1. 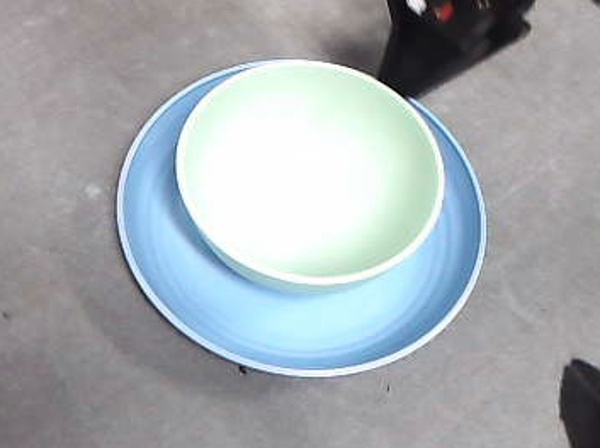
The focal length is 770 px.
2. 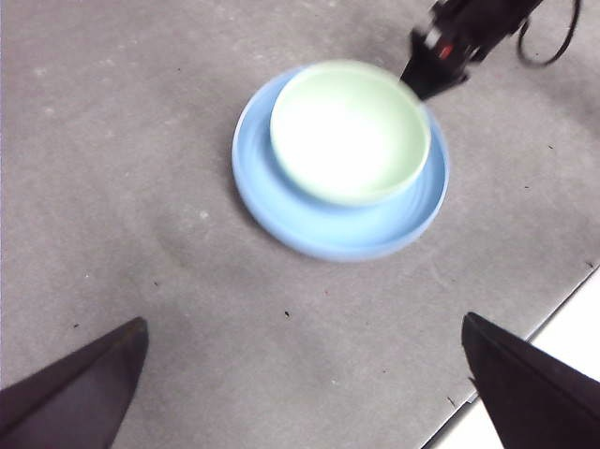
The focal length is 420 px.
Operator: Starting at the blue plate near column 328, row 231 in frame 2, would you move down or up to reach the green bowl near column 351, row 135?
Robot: Up.
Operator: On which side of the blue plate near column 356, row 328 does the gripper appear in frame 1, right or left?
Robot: Left.
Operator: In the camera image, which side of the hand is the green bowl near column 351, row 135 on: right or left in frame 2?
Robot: Right.
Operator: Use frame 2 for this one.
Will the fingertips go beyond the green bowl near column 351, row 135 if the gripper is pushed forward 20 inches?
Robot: Yes.
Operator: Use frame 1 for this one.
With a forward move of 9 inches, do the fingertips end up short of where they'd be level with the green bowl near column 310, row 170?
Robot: Yes.
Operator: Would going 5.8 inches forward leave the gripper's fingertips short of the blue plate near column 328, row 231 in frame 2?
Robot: Yes.
